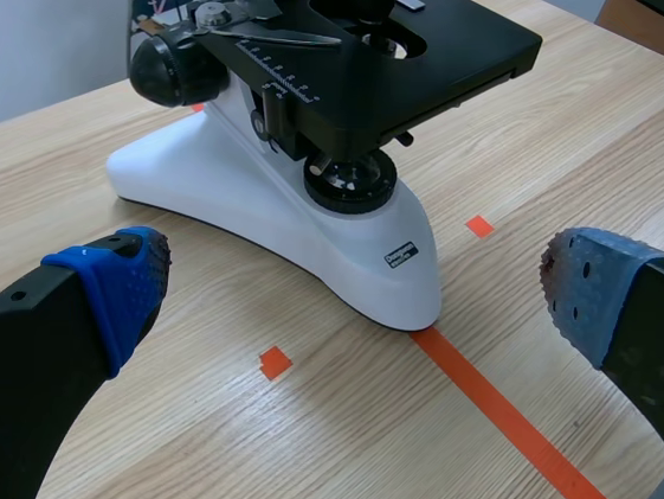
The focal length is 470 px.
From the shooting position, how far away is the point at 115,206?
0.407m

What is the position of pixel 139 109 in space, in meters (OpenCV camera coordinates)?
(-0.209, -0.151, 0.497)

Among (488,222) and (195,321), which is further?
(488,222)

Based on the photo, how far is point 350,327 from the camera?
1.128ft

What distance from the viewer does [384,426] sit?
30.1cm

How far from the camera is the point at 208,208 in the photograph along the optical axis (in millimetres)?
365

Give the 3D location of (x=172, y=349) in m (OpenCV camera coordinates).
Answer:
(-0.114, 0.071, 0.327)

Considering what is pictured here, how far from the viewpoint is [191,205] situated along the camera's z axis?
1.220 ft

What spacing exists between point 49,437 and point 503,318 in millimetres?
332

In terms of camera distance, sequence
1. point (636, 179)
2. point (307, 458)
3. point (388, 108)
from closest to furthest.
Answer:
point (388, 108), point (307, 458), point (636, 179)

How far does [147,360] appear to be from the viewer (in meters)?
0.321

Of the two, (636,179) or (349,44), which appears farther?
(636,179)

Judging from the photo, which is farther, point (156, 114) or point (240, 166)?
point (156, 114)

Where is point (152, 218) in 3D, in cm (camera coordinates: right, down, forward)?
(-15.7, -2.7, 40.0)

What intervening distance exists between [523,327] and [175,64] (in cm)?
30.2

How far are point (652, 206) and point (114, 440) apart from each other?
0.489 metres

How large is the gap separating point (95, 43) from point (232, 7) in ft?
4.583

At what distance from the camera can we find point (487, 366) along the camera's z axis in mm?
330

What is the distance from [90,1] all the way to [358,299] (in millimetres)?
1456

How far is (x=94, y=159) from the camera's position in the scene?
444 mm

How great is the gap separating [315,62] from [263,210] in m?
0.139

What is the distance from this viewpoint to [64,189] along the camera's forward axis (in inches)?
16.47

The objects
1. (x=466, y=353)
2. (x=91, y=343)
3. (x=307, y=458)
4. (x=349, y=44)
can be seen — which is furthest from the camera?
(x=466, y=353)
